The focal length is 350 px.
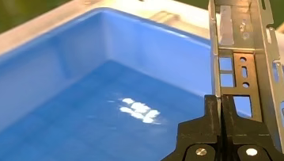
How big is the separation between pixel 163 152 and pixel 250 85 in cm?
17.6

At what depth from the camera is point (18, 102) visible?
0.383 m

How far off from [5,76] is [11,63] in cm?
1.5

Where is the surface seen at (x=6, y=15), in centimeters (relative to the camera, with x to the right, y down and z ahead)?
(-127.6, -61.6, 362.6)

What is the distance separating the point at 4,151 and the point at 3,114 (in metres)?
0.042

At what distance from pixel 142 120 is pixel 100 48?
13.1cm

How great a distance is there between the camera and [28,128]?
0.374 metres

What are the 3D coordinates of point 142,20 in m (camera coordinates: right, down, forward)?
(0.003, -0.069, 0.417)

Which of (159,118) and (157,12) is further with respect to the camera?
(157,12)

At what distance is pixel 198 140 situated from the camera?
127 mm

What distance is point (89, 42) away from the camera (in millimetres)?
444

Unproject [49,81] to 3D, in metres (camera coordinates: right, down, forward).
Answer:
(-0.101, 0.003, 0.408)

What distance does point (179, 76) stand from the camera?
1.344ft

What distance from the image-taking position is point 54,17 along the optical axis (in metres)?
0.564

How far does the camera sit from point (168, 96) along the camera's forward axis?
402 mm

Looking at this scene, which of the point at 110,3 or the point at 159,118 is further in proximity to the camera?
the point at 110,3

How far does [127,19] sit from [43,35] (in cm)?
9.8

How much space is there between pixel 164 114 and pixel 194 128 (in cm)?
24.1

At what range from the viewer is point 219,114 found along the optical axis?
0.489ft

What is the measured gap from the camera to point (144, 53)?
43.3 centimetres
